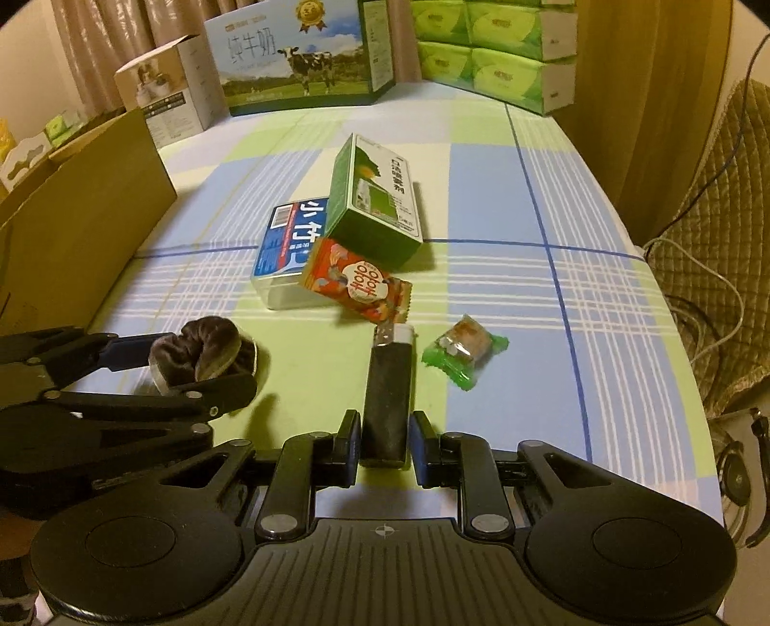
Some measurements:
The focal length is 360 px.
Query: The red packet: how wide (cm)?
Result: 3.1
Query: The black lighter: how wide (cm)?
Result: 1.9
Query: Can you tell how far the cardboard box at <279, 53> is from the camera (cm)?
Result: 40.5
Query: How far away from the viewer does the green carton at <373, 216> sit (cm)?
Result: 21.1
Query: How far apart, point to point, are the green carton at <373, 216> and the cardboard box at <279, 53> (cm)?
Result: 43.1
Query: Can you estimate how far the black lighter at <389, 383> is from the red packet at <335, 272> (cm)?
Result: 8.0
